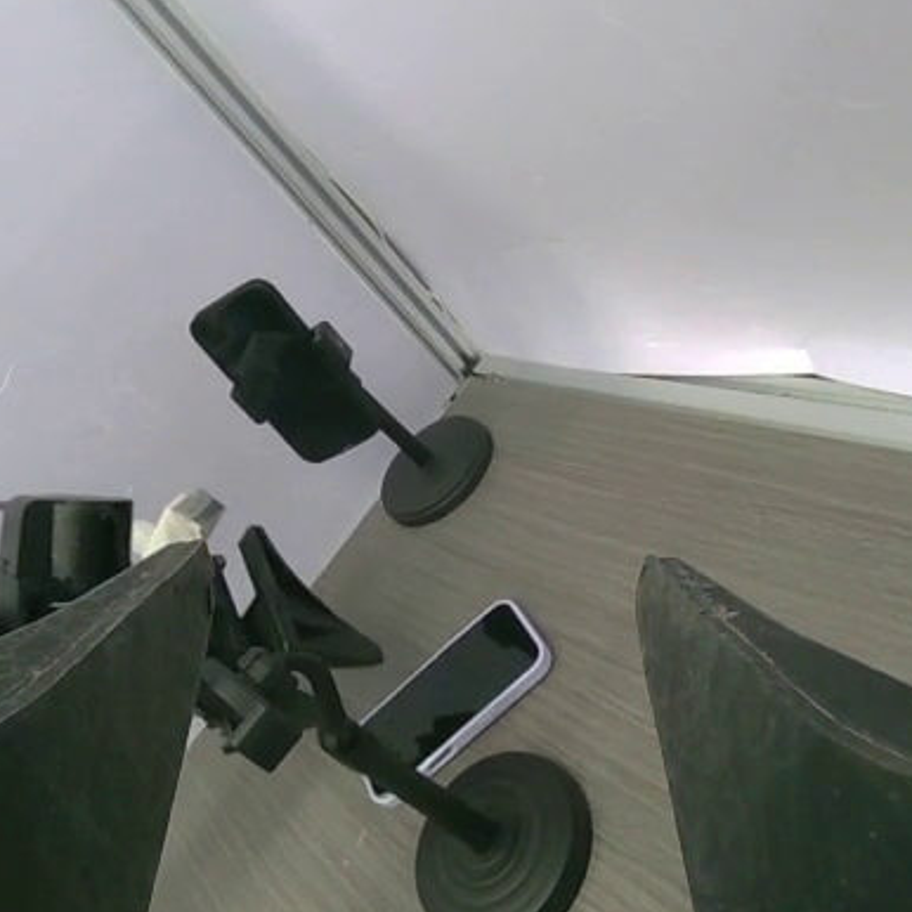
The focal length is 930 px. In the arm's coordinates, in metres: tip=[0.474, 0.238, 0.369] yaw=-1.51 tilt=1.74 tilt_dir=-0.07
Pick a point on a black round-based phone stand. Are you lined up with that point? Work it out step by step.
Black round-based phone stand: at (494, 901)
Spot straight below the gripper: below the picture
Error right in the picture ≈ -0.192 m
Error up in the picture ≈ 0.137 m
Picture right, in the arm's axes = (cos(yaw), sin(yaw)) = (cos(-1.51), sin(-1.51)) = (0.061, -0.998)
Picture up, in the arm's axes = (-sin(yaw), cos(yaw)) = (0.998, 0.061)
Move = error right × picture right + error up × picture up = -0.192 × (0.061, -0.998) + 0.137 × (0.998, 0.061) = (0.125, 0.200) m
Goal = tip + move = (0.474, 0.238) + (0.125, 0.200) = (0.599, 0.438) m
Length of the move = √(0.125² + 0.200²) = 0.236 m
Lined up (within 0.02 m)? 0.236 ≥ 0.02, so no
